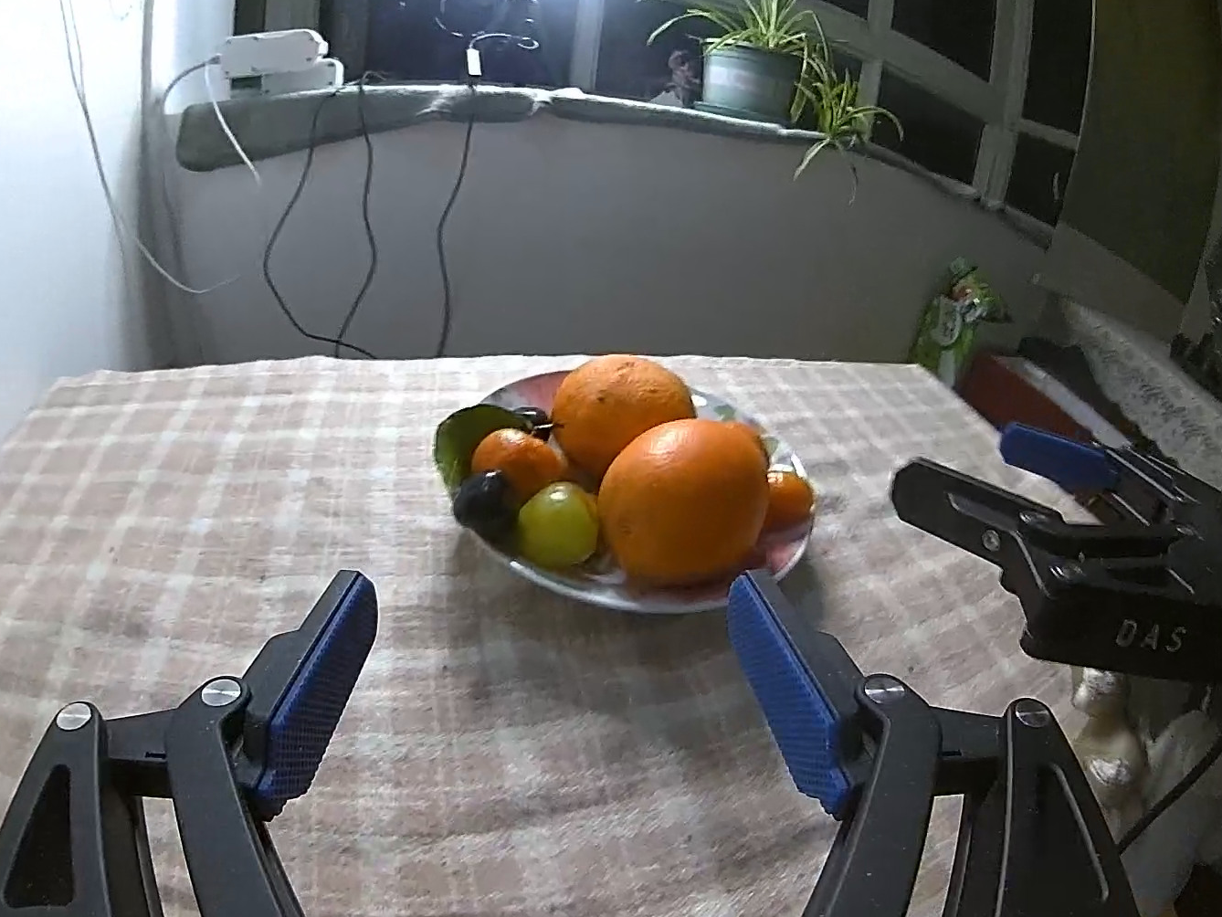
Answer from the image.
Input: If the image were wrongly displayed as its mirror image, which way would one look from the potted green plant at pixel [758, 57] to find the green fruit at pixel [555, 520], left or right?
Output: Right
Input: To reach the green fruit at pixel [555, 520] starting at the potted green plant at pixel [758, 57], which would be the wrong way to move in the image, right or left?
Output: Right
